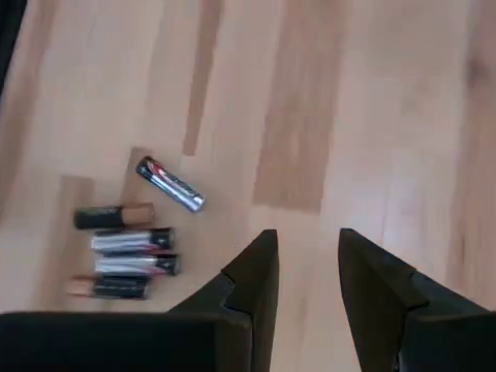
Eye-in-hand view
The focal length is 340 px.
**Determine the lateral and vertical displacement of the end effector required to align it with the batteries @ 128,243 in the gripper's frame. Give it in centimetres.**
It's 10.3 centimetres to the left and 5.2 centimetres down.

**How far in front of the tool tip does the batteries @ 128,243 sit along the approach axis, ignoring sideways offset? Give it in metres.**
Estimated 0.091 metres.

